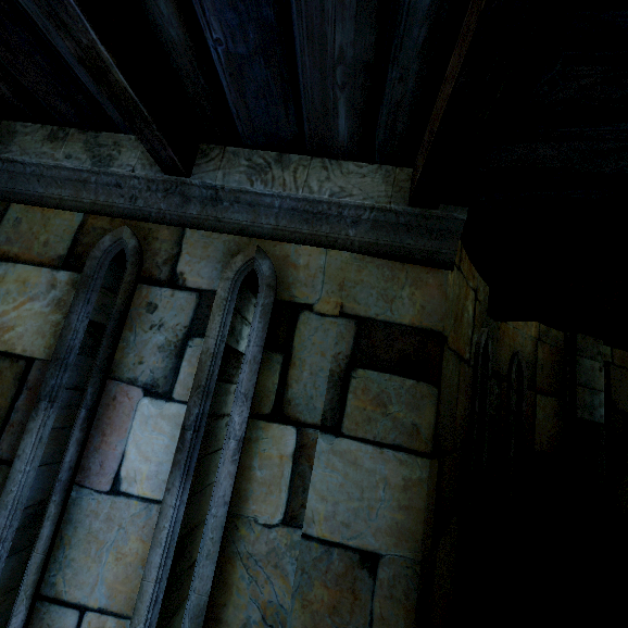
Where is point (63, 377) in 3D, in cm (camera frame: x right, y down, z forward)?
(-163, 41, 226)

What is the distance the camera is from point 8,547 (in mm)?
2042

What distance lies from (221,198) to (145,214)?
1.98 feet

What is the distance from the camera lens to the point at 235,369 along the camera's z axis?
258 cm

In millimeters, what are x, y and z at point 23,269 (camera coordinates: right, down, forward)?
(-2071, -315, 2470)

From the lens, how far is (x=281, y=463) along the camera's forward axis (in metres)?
2.07

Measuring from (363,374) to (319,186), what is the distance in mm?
1257

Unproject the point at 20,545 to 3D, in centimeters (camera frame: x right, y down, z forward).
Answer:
(-177, 140, 211)

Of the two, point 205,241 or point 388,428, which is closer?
point 388,428

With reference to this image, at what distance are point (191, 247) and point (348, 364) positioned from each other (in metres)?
1.36

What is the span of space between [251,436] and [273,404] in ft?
0.73

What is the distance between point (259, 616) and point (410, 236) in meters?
2.38

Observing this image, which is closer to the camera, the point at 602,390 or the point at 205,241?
the point at 205,241

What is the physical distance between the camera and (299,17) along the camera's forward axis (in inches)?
59.0

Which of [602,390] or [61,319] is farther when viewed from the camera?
[602,390]

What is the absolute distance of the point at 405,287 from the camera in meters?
2.30

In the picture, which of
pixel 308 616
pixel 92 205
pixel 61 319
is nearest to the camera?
pixel 308 616

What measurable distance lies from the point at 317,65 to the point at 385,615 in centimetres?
286

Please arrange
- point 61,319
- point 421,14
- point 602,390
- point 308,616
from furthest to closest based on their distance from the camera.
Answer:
point 602,390 → point 61,319 → point 308,616 → point 421,14

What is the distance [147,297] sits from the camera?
2.37 metres

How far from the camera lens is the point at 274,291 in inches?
89.7

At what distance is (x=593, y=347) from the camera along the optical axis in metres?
4.28

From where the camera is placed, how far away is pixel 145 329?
231 centimetres
